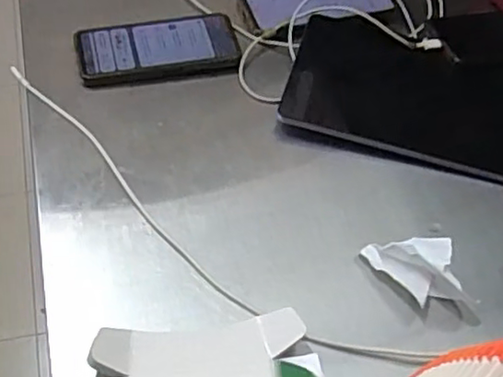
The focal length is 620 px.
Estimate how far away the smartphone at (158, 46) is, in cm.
67.0
